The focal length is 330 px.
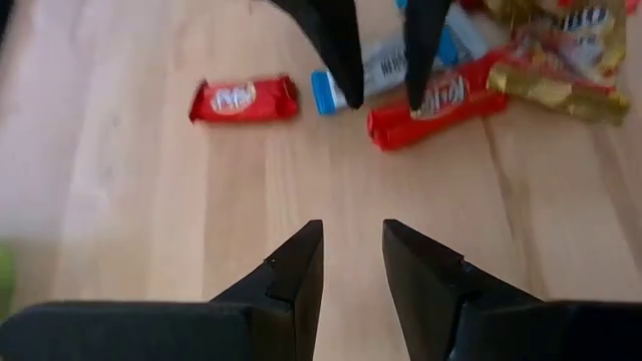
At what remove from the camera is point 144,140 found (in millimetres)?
268

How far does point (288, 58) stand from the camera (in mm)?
245

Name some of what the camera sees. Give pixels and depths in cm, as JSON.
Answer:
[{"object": "red bar", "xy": [447, 100], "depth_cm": 17.9}, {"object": "blue-and-white bar", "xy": [376, 73], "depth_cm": 20.6}]

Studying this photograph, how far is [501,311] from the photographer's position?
51 millimetres

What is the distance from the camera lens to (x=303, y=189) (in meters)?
0.210

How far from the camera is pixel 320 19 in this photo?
0.145 m

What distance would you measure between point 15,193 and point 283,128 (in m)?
0.274

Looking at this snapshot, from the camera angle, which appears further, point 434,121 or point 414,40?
point 434,121

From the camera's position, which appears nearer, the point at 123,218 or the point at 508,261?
the point at 508,261

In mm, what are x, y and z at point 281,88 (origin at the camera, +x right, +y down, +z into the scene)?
(-29, -65, 224)

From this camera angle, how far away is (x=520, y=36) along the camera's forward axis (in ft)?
0.602

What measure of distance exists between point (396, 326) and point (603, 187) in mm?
125

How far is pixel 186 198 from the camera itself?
0.238 meters

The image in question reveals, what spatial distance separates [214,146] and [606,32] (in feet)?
0.807

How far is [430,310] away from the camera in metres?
0.071

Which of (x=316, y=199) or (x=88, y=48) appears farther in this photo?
(x=88, y=48)

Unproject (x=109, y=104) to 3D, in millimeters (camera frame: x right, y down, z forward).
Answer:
(-196, -72, 296)

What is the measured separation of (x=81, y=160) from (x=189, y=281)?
16.6 cm
